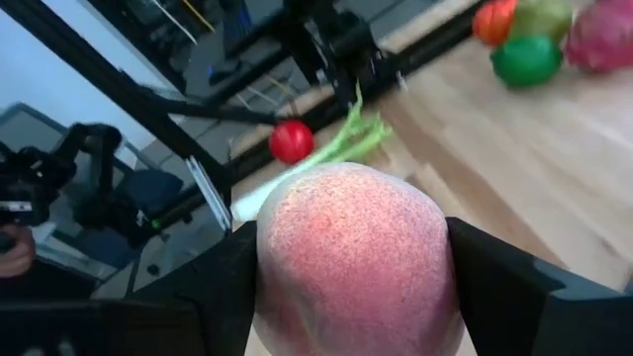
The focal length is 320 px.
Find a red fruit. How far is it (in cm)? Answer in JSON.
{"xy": [291, 139], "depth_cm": 57.1}
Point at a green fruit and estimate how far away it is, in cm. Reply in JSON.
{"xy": [526, 58], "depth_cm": 42.3}
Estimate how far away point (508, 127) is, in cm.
43.4
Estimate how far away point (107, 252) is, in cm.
139.8
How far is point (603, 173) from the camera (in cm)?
34.1
